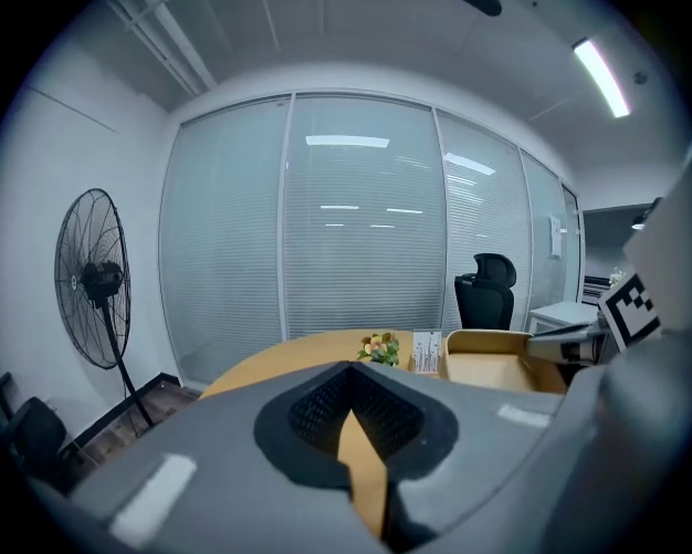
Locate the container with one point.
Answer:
(484,359)

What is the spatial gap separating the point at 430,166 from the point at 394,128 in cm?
36.2

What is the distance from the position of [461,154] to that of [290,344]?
1654 mm

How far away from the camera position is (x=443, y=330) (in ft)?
3.390

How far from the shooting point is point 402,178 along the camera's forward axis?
3.082 ft

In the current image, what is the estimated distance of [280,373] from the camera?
44.2cm

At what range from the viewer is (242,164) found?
87.0 cm

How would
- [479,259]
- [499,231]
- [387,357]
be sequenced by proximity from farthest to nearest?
[499,231] > [479,259] > [387,357]

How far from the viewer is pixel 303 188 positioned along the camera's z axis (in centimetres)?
91.4

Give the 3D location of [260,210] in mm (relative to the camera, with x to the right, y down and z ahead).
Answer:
(-515, -401, 907)

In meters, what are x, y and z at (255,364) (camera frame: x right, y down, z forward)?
(-0.297, 0.287, 0.473)

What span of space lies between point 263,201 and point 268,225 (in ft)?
0.495

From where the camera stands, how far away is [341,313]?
98.9cm

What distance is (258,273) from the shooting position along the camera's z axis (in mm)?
937

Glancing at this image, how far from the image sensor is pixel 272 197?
90.5 centimetres

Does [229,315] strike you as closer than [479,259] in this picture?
No

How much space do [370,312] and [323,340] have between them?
1.304 feet

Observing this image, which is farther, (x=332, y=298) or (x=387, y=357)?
(x=332, y=298)
